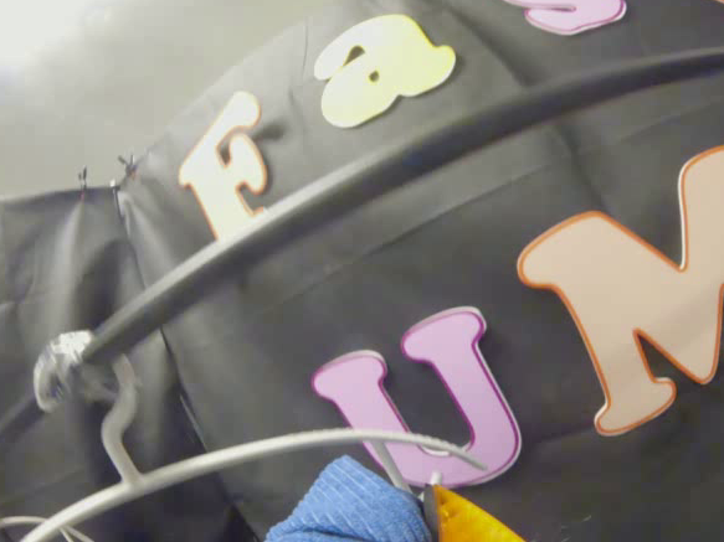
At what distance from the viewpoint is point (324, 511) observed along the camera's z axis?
0.299 feet

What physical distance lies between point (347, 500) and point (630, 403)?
17.54 inches

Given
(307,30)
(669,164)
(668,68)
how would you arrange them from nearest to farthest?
1. (668,68)
2. (669,164)
3. (307,30)

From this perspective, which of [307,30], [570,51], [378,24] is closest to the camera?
[570,51]

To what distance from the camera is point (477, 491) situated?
18.36 inches

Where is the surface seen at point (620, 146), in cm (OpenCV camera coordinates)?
(30.9, -18.9, 39.8)

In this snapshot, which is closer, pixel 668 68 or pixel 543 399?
pixel 668 68

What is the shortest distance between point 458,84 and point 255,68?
444 millimetres

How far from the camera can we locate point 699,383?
335 mm

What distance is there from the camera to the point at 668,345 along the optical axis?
0.357 meters

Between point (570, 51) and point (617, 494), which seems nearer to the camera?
point (617, 494)

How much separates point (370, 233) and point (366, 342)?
0.174 metres

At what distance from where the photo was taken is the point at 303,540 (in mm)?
81

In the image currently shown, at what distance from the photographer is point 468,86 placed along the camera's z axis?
0.502 metres

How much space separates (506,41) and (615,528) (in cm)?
82.3

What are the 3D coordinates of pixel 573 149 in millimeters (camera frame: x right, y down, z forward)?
(254, -182, 427)

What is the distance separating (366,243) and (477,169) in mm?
189

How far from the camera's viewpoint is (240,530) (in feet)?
1.998

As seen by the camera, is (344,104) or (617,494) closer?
(617,494)

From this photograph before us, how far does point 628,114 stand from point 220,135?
0.690 metres

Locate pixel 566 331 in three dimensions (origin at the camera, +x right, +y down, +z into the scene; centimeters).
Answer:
(24.1, 7.6, 42.0)

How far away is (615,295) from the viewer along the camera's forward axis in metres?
0.386

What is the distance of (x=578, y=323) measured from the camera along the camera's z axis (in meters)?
0.406
